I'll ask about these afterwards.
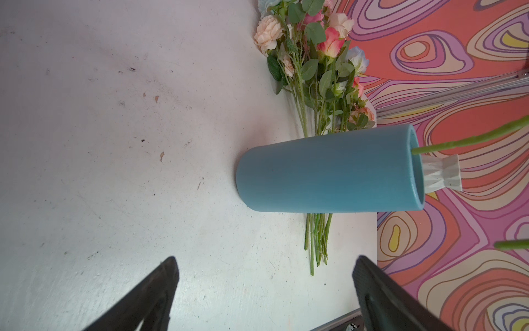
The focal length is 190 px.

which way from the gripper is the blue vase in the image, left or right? Right
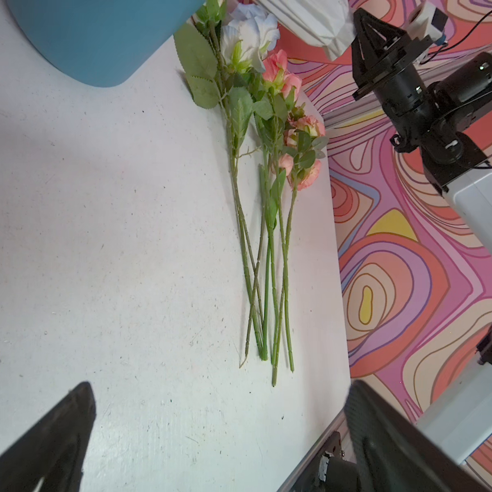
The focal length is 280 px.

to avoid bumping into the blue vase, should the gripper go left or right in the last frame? Right
